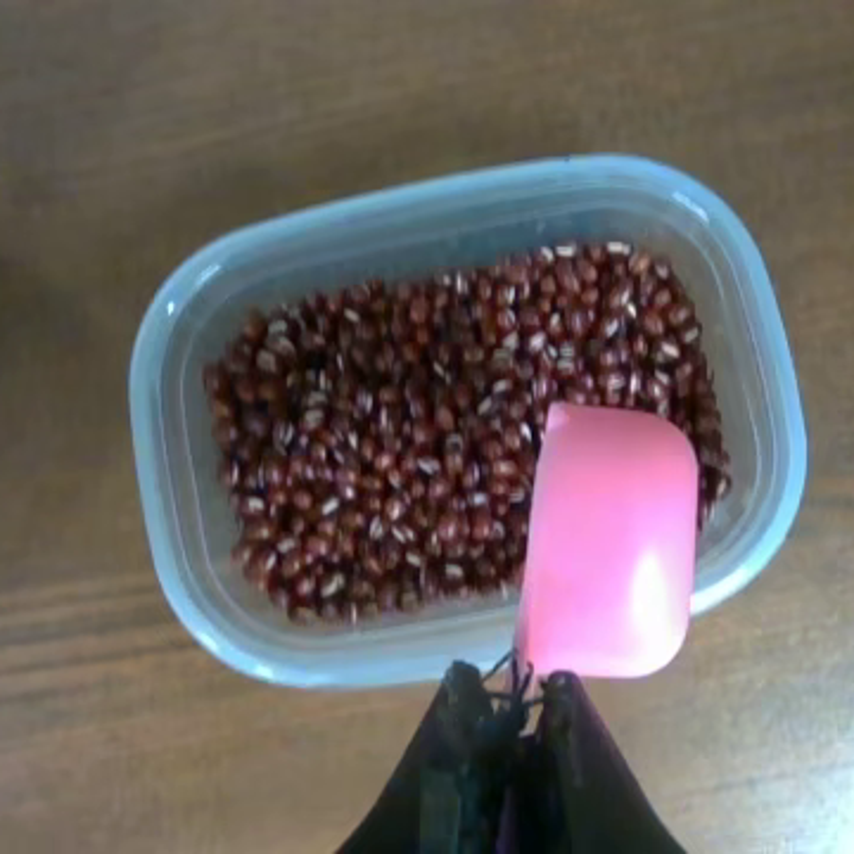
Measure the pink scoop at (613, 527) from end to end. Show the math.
Real span ≈ 3.8 cm
Opposite edges: (597, 674), (627, 412)
Apparent span = √((627 − 597)² + (674 − 412)²) = 264 px
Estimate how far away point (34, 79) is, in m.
0.284
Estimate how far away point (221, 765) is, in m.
0.251
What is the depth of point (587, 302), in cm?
21.5
